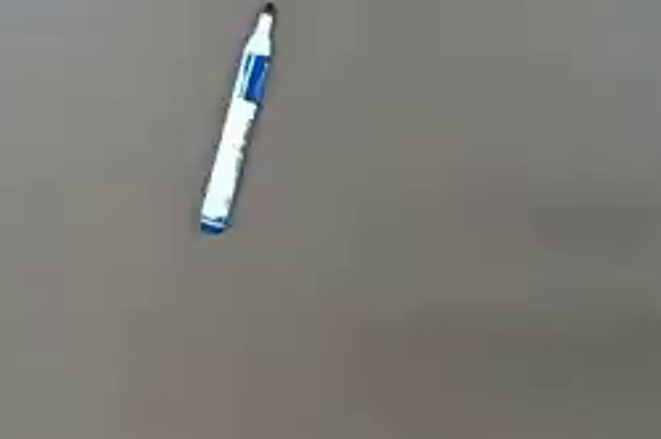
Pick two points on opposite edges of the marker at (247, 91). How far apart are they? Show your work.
True size ≈ 13.5 cm
Endpoints: (210, 230), (271, 5)
Apparent size = √((271 − 210)² + (230 − 5)²) = 233 px
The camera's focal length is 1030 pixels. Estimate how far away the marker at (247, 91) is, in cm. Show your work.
Depth = focal length × true size ÷ apparent size = 1030 × 13.5 ÷ 233 = 59.7 cm
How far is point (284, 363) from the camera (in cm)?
62.0
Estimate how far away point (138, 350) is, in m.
0.622
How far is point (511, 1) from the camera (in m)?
0.591
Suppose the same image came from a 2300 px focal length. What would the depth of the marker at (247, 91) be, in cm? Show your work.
Depth = focal length × true size ÷ apparent size = 2300 × 13.5 ÷ 233 = 133.3 cm
